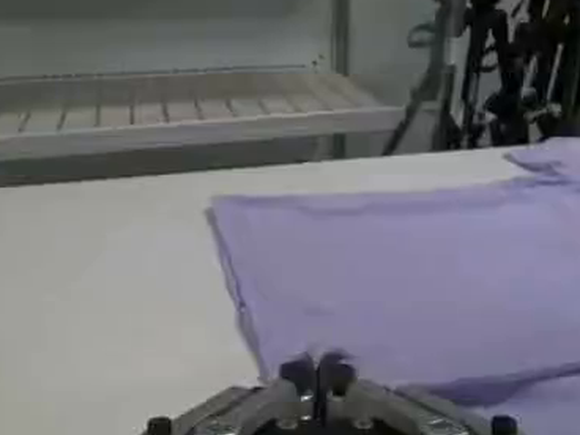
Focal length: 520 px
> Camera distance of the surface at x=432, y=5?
86.9 centimetres.
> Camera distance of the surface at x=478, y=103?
114.2 centimetres.
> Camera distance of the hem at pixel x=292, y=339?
29.7 centimetres.
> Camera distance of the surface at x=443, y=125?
88.3 centimetres.
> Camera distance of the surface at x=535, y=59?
116.9 centimetres.
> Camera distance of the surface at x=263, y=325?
30.9 centimetres.
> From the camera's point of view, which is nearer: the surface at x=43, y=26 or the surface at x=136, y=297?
The surface at x=136, y=297.
